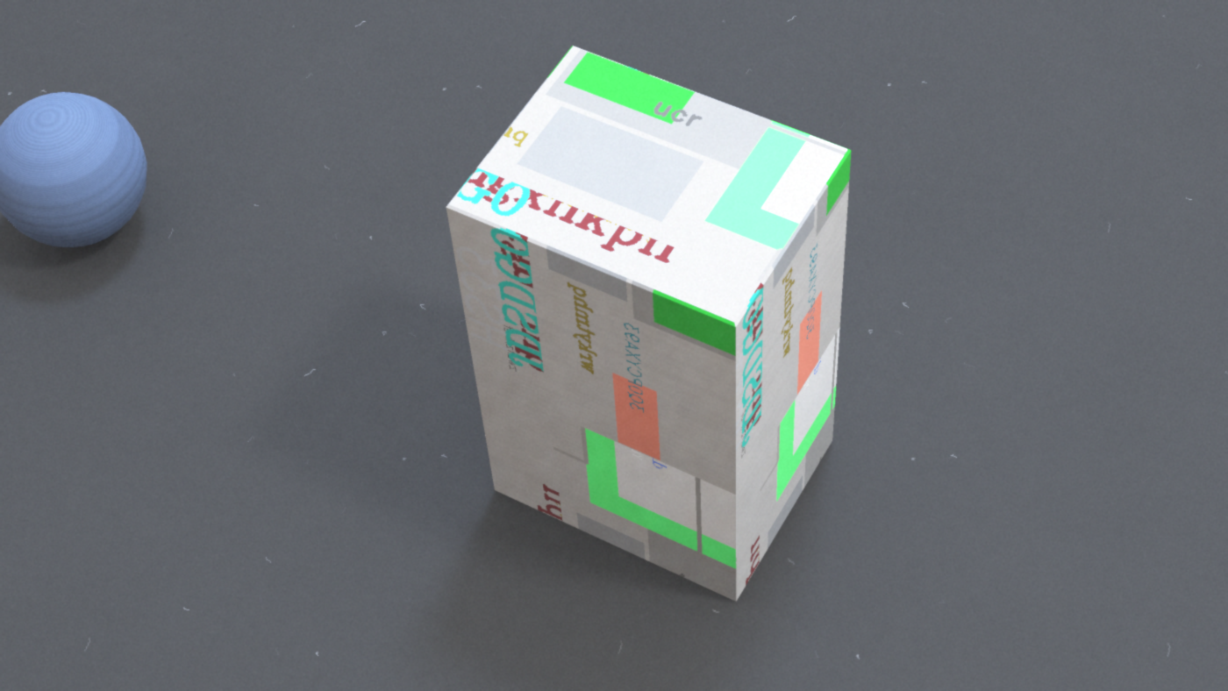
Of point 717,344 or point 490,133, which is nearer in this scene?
point 717,344

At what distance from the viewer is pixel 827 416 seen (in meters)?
0.700

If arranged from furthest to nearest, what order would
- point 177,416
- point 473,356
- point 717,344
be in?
1. point 177,416
2. point 473,356
3. point 717,344

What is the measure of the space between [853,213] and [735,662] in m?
0.192

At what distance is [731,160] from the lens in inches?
23.62

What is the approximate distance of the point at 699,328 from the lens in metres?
0.575

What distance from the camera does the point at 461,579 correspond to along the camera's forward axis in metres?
0.695

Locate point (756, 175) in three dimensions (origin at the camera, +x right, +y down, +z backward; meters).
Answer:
(0.040, -0.048, -0.596)

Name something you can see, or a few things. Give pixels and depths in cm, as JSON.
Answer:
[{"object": "ball", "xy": [69, 169], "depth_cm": 74.6}]

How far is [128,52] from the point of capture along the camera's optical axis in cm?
84.9

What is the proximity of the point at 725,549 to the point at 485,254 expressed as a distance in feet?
0.423

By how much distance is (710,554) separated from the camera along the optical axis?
0.669 metres

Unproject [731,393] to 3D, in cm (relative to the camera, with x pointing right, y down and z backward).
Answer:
(3.3, 1.3, -59.1)

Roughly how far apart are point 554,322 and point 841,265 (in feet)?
0.305

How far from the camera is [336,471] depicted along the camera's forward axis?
0.723m

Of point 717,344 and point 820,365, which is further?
point 820,365

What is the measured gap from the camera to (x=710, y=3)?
2.787ft

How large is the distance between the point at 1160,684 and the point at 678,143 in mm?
231
